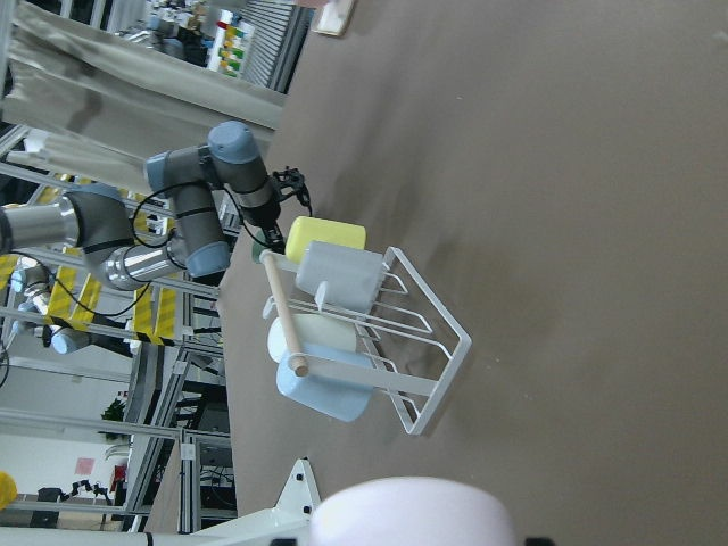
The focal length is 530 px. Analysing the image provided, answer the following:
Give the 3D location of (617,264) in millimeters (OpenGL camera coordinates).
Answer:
(194, 5, -406)

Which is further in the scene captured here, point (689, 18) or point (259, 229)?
point (259, 229)

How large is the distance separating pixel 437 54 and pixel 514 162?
301mm

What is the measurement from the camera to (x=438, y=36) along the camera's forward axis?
776mm

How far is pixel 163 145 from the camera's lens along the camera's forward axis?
2106 mm

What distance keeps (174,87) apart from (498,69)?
1.661m

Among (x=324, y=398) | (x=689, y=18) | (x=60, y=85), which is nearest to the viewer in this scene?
(x=689, y=18)

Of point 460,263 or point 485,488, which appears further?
point 460,263

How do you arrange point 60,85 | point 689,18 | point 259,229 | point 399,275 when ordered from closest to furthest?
point 689,18, point 399,275, point 259,229, point 60,85

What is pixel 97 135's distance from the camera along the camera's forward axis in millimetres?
2050

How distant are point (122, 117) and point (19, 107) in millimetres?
350

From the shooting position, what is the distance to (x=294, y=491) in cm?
80.7

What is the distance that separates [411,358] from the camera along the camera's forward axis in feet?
2.083

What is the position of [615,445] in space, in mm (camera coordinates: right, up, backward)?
(177, -123, -371)

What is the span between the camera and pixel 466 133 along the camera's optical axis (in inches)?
25.36

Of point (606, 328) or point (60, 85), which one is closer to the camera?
point (606, 328)

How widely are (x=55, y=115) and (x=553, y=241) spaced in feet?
6.871

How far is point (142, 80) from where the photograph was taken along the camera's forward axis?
1.923 metres

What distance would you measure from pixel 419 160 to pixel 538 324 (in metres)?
0.348

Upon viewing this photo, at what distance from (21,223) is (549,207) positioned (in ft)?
3.258

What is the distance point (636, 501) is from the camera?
1.144ft

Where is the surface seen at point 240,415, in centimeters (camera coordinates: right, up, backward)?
(-29.4, -34.0, -123.8)

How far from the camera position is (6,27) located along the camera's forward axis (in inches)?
70.08
